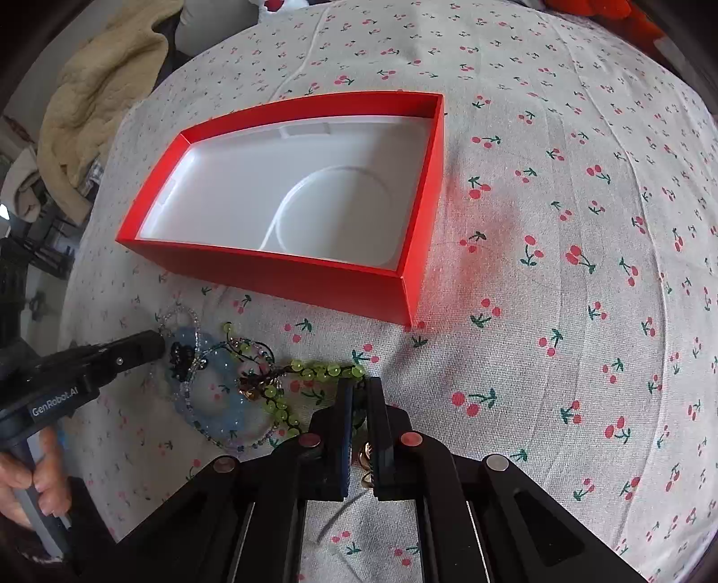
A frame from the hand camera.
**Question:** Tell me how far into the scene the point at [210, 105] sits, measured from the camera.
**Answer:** around 20.4 centimeters

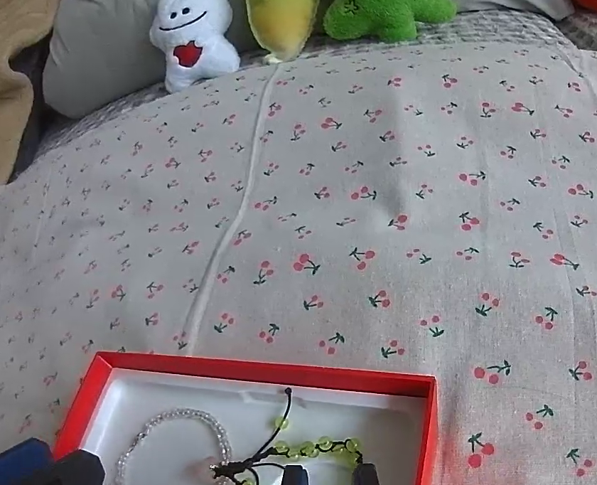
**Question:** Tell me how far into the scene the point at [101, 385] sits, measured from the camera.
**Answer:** around 21.4 centimeters

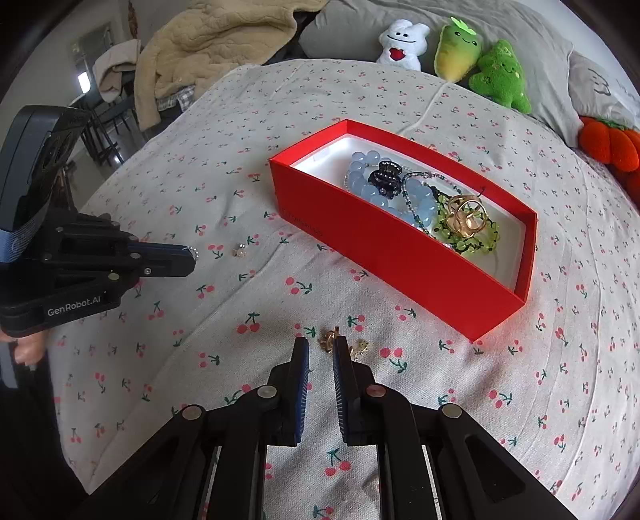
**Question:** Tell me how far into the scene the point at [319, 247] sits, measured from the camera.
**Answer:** around 17.7 centimeters

